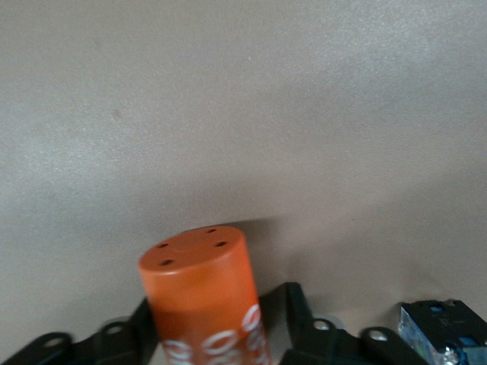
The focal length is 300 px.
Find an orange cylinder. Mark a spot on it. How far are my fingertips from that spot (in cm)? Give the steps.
Where the fingertips would meet: pixel (227, 297), depth ≈ 16.4 cm
Orange cylinder: pixel (196, 277), depth ≈ 10.4 cm
Ahead = object depth − fingertip depth = 10.4 − 16.4 = -6.0 cm
Right of the fingertips ≈ -0.7 cm
Down from the fingertips ≈ -3.0 cm
Total distance = √(ahead² + right² + down²) = √((-6.0)² + (-0.7)² + (-3.0)²) = 6.7 cm
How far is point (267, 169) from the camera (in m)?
0.137
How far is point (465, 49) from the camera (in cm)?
12.3
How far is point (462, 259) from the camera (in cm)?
14.1
